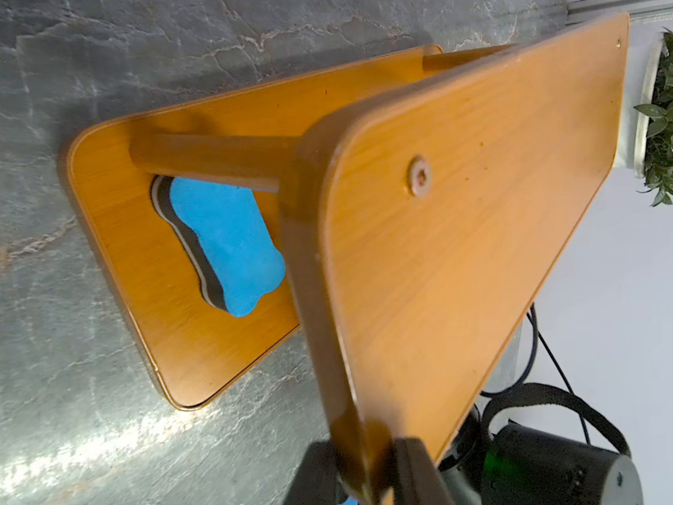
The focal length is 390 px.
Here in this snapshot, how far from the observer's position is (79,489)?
18.3cm

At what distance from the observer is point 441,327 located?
10.2 cm

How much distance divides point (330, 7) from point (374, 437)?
0.238m

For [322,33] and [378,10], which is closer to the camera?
[322,33]

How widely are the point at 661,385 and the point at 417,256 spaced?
2.478 ft

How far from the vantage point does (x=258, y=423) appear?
0.253 metres

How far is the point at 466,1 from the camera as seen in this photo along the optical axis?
362 mm

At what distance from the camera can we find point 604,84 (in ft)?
0.676

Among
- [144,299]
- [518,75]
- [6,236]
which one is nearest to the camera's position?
[518,75]

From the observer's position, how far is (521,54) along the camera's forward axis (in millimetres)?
120

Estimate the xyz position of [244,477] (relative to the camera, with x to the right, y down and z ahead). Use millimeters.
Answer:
(-56, 130, 252)

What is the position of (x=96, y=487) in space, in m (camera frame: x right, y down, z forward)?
(-0.108, 0.099, 0.188)

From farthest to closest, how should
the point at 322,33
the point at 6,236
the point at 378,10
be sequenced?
the point at 378,10 > the point at 322,33 > the point at 6,236

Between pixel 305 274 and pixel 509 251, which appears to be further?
pixel 509 251

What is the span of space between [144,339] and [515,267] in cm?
15.9

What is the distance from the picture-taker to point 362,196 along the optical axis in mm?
70

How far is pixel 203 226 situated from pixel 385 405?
11.4cm

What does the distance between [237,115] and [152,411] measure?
14.2 centimetres

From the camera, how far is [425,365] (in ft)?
0.320

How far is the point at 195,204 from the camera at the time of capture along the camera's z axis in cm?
16.5

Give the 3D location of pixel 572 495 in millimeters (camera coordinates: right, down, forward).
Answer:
(98, 94, 162)

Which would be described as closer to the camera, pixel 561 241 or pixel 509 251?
pixel 509 251

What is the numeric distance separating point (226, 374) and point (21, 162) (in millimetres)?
128
